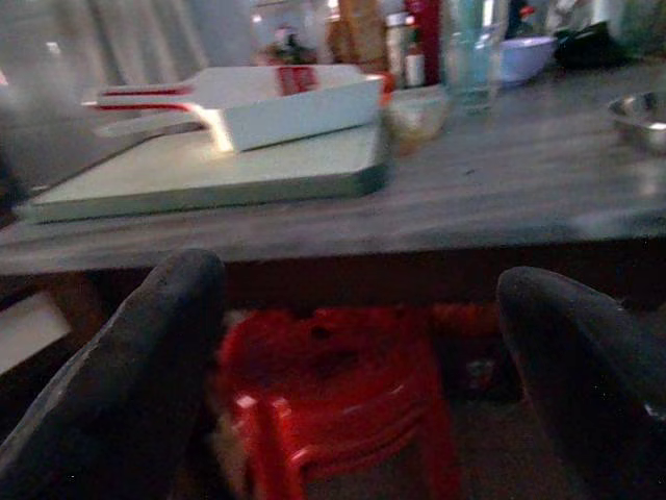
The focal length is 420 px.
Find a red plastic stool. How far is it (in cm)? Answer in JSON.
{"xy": [329, 391], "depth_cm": 54.6}
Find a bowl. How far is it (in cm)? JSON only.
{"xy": [637, 130], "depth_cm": 35.1}
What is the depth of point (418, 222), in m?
0.320
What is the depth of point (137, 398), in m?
0.060
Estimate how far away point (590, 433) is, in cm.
6.8
